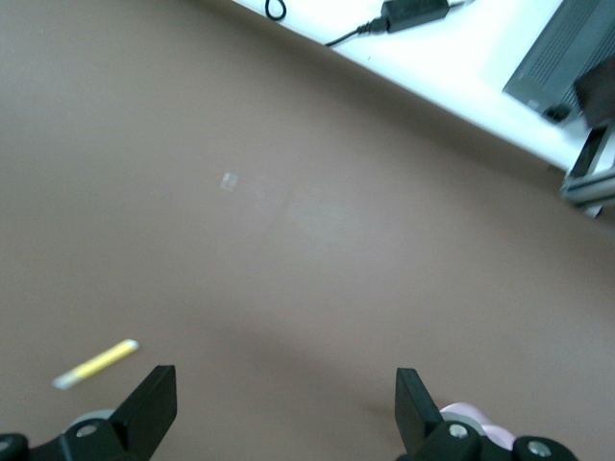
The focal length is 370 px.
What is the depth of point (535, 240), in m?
0.597
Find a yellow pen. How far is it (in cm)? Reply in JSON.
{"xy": [97, 364], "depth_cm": 58.0}
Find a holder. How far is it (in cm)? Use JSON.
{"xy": [472, 414], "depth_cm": 56.9}
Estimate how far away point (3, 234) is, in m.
0.607
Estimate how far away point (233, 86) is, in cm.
62.2
